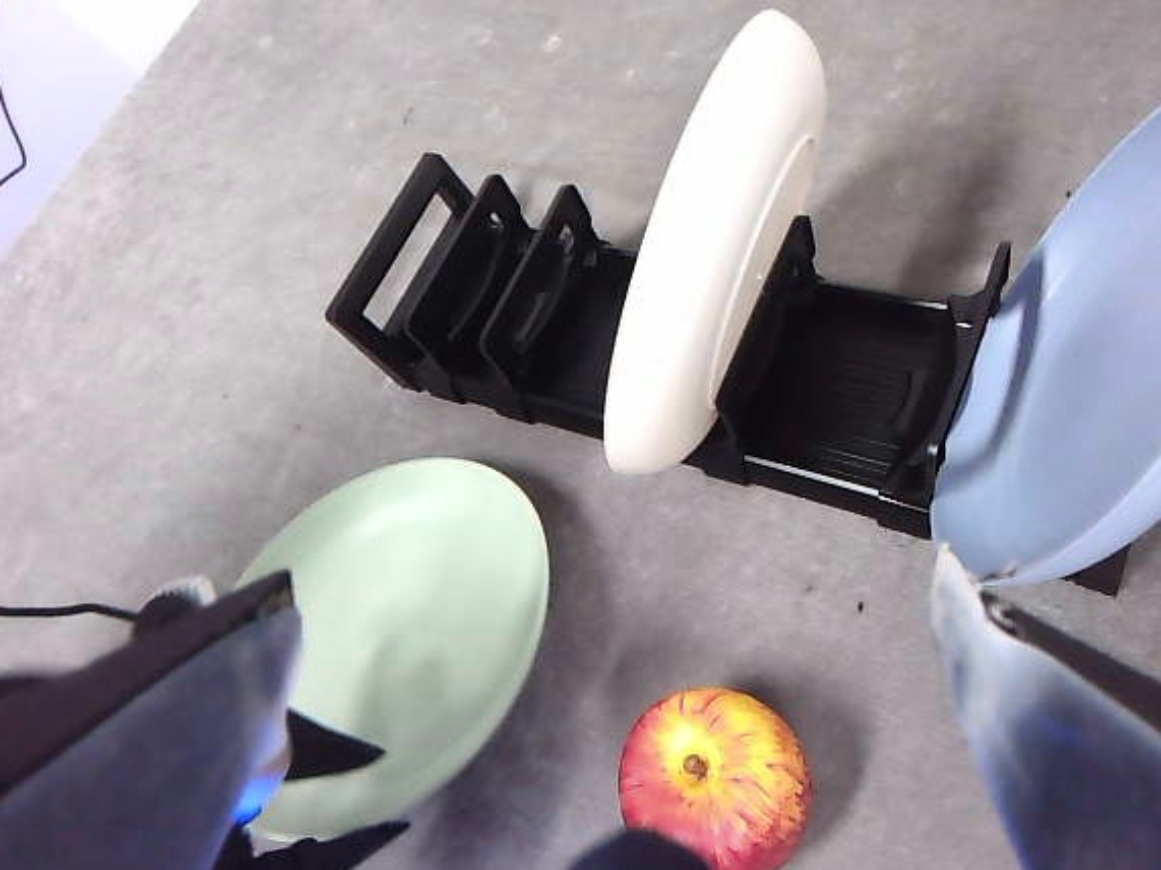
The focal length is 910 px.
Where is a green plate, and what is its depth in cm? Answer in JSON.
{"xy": [417, 564], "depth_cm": 50.1}
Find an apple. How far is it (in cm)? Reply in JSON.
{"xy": [716, 777], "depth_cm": 33.9}
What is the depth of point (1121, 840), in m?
0.09
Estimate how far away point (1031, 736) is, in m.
0.11
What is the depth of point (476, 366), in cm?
52.9
